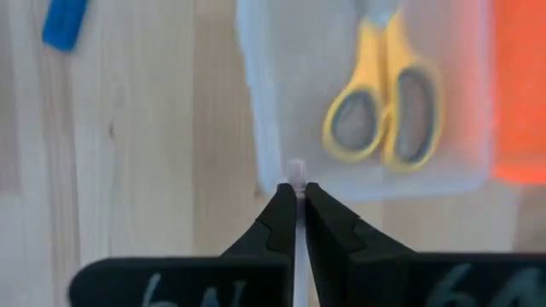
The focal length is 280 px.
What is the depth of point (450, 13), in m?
0.17
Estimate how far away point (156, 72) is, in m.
0.20
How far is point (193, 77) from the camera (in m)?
0.20
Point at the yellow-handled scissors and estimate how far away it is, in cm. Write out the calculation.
Position in the image: (387, 65)
Edge pixels: (352, 76), (442, 109)
Span in pixels = √((442 − 352)² + (109 − 76)²) = 96 px
Actual span ≈ 6.3 cm
Depth = focal length × actual span / span in pixels = 280 × 6.3 / 96 = 18.4 cm
